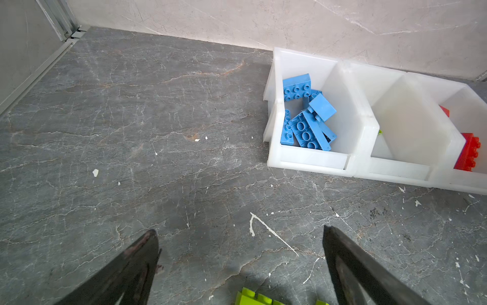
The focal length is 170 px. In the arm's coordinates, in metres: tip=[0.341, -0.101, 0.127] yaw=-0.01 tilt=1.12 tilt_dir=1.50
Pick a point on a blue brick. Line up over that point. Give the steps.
Blue brick: at (296, 85)
Going straight down, the gripper lands at: (227, 263)
Error right in the image ≈ 0.102 m
Error up in the image ≈ 0.233 m
Image right, in the arm's axes = (cos(yaw), sin(yaw)) = (cos(-0.01), sin(-0.01)) = (1.000, -0.010)
Image up, in the arm's axes = (-sin(yaw), cos(yaw)) = (0.010, 1.000)
Move = error right × image right + error up × image up = 0.102 × (1.000, -0.010) + 0.233 × (0.010, 1.000) = (0.104, 0.232) m
Target = tip + move = (0.341, -0.101) + (0.104, 0.232) = (0.445, 0.131) m
Length of the move = √(0.104² + 0.232²) = 0.254 m
Already lined up (within 0.02 m)? 0.254 ≥ 0.02, so no
